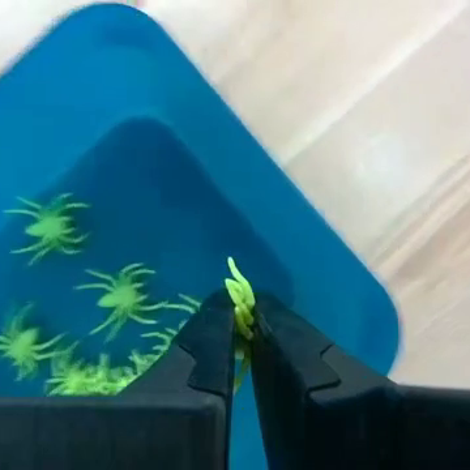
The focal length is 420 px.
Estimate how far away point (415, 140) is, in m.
0.176
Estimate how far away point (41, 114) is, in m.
0.132
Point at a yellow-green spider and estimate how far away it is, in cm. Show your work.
Location: (15, 345)
Endpoints: (4, 326), (38, 360)
Size in pixels = √((38 - 4)² + (360 - 326)²) = 48 px
Physical size ≈ 2.0 cm
Distance from the camera = focal length · physical size / size in pixels = 420 · 2.0 / 48 = 17.5 cm
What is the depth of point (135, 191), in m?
0.175
